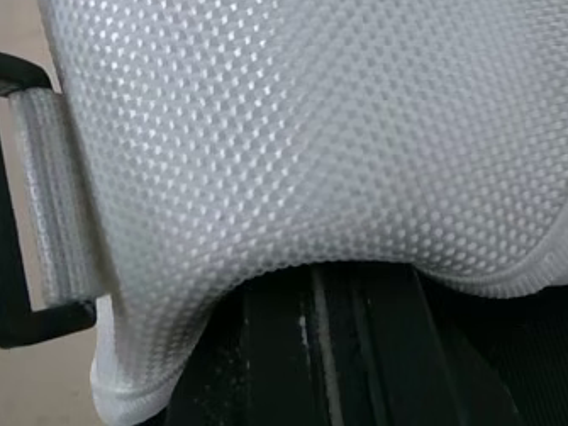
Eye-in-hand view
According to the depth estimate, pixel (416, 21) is 7.2 centimetres from the camera.
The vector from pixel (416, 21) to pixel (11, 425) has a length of 8.3 centimetres.
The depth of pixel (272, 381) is 6.1 centimetres.
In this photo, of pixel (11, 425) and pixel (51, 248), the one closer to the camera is pixel (51, 248).
